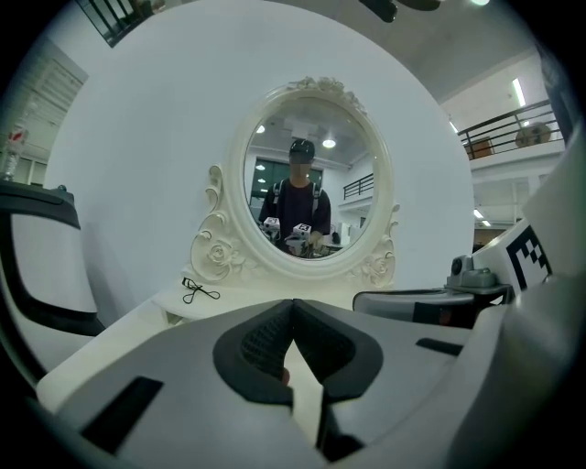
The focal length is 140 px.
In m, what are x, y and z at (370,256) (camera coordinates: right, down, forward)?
(0.258, 0.079, 0.421)

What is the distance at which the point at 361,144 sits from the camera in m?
0.447

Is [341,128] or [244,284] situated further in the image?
[341,128]

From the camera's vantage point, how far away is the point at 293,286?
1.260ft

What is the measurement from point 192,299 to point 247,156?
1.343ft

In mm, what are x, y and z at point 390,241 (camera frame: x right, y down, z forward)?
(349, 29, 434)

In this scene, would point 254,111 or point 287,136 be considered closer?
point 254,111

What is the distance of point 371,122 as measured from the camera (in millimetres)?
395

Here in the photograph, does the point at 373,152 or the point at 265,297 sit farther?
the point at 373,152

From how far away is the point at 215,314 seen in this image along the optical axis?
233mm

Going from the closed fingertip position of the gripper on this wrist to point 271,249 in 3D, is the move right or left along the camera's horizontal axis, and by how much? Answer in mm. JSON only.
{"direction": "left", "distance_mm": 62}

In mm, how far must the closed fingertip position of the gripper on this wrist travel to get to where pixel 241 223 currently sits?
276

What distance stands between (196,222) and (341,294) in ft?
1.592

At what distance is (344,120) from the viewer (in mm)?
428

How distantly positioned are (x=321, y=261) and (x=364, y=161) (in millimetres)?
405

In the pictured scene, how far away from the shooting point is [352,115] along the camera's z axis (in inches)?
16.13

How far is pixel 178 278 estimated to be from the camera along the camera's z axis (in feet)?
1.063

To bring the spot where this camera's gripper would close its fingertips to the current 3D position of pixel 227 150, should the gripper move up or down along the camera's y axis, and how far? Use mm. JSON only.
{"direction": "up", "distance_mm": 277}

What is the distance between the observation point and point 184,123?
0.307 m

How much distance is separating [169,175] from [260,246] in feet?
1.158

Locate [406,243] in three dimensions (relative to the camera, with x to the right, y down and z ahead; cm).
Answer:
(46.0, 4.1, 47.0)

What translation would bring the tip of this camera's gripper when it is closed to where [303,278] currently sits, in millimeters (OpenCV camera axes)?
(23, 75, 266)

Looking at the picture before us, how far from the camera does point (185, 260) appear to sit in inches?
12.98

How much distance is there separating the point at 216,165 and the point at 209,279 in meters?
0.306

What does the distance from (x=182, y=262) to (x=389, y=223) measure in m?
0.671
